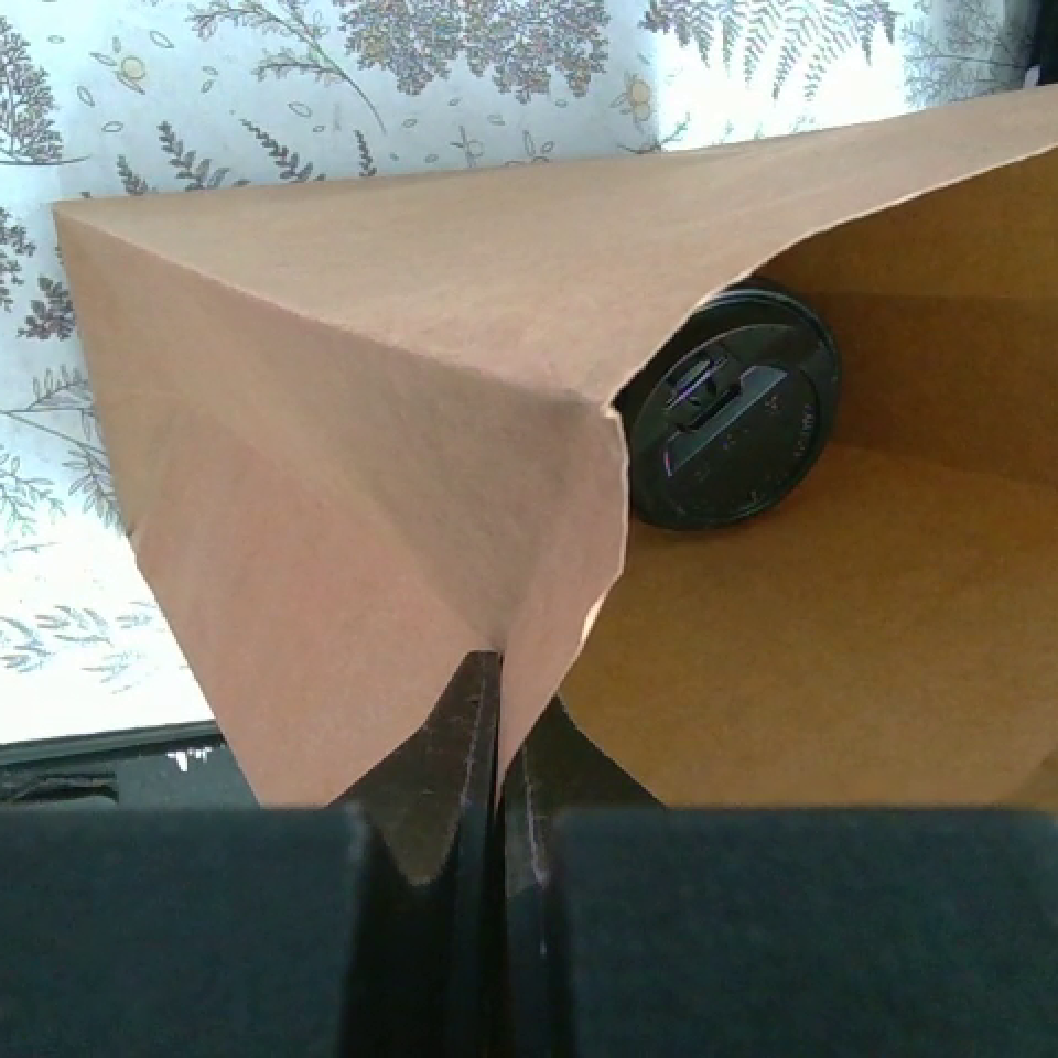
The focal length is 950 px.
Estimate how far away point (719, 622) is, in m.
0.284
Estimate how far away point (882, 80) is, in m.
0.482
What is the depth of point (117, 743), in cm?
36.8
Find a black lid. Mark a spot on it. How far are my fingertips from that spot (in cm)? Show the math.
Where the fingertips would meet: pixel (506, 658), depth ≈ 14.9 cm
Black lid: pixel (732, 397), depth ≈ 30.1 cm
Ahead = object depth − fingertip depth = 30.1 − 14.9 = 15.2 cm
Right of the fingertips ≈ 7.0 cm
Down from the fingertips ≈ -6.4 cm
Distance = √(ahead² + right² + down²) = √(15.2² + 7.0² + (-6.4)²) = 17.9 cm
